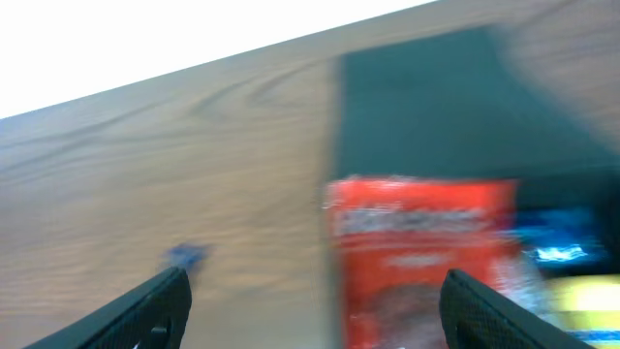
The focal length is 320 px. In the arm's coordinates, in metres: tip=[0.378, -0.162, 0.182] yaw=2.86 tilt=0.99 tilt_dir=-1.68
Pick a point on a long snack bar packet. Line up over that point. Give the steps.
Long snack bar packet: pixel (417, 228)
Where the gripper would land: (357, 321)
Error right in the image ≈ 0.043 m
Error up in the image ≈ 0.054 m
Image right, in the arm's axes = (cos(yaw), sin(yaw)) = (cos(2.86), sin(2.86)) = (-0.961, 0.278)
Image up, in the arm's axes = (-sin(yaw), cos(yaw)) = (-0.278, -0.961)
Move = error right × image right + error up × image up = 0.043 × (-0.961, 0.278) + 0.054 × (-0.278, -0.961) = (-0.056, -0.040) m
New position = tip + move = (0.378, -0.162) + (-0.056, -0.040) = (0.322, -0.202) m
Length of the move = √((-0.056)² + (-0.040)²) = 0.069 m
Lined up to begin with (within 0.02 m)? 0.069 ≥ 0.02, so no
